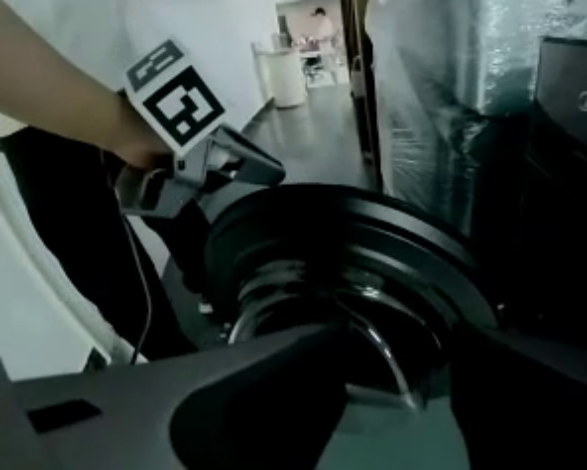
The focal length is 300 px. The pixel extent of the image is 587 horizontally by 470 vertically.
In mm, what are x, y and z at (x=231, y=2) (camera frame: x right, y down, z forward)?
(-837, -2394, 2751)

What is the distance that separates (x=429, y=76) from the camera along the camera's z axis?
21.74 inches

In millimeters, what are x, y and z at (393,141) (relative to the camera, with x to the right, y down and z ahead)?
(294, -281, 840)

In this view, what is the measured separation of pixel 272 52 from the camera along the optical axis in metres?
3.561

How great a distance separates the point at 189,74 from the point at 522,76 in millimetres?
589

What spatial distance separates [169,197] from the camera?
0.319 m

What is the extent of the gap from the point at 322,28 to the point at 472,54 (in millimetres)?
4457

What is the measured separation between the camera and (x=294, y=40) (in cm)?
416.5

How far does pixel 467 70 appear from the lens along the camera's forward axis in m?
0.467

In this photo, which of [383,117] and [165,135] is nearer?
[165,135]

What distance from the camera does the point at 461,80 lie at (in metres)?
0.488

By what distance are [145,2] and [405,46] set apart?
1863mm

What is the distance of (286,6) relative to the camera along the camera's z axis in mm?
3925

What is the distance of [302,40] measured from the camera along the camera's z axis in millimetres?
4120

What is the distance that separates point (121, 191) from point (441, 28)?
2.022 feet

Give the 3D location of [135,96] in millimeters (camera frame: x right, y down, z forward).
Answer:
(-139, -108, 239)

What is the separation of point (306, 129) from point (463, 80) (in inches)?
101.78

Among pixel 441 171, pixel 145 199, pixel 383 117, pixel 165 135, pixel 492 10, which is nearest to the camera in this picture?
pixel 165 135

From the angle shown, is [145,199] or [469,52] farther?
[469,52]

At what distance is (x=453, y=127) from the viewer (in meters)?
0.554

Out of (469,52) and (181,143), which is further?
(469,52)

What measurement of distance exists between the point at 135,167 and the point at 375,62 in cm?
84.7

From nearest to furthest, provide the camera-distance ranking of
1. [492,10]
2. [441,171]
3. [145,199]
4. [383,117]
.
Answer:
1. [145,199]
2. [492,10]
3. [441,171]
4. [383,117]
